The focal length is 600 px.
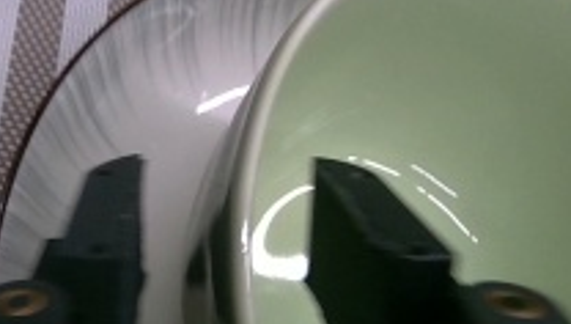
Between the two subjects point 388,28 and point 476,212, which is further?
point 476,212

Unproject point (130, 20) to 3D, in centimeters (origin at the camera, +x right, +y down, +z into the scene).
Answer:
(-3.3, -3.0, 12.3)

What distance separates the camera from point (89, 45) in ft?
0.376

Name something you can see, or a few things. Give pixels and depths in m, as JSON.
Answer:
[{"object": "white plate", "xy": [168, 78], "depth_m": 0.140}, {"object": "green bowl", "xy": [498, 185], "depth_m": 0.158}]

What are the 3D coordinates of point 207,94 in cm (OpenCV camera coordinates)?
(-2.0, -1.7, 15.0)

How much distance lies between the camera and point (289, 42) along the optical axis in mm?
72

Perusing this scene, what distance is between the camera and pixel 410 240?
8.0cm

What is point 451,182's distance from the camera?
0.155m

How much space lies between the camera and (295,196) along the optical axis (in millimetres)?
157

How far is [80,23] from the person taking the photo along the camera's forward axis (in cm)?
15.0

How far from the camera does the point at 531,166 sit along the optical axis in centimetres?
15.3

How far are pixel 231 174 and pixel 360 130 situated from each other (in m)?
0.082

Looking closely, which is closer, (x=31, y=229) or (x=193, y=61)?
(x=31, y=229)

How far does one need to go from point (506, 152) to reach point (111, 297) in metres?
0.112

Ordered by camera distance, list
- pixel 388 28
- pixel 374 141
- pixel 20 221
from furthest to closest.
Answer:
pixel 374 141
pixel 388 28
pixel 20 221

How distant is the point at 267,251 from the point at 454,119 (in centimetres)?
5.4

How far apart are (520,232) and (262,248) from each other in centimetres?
6.4

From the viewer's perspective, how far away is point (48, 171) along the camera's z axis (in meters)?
0.109
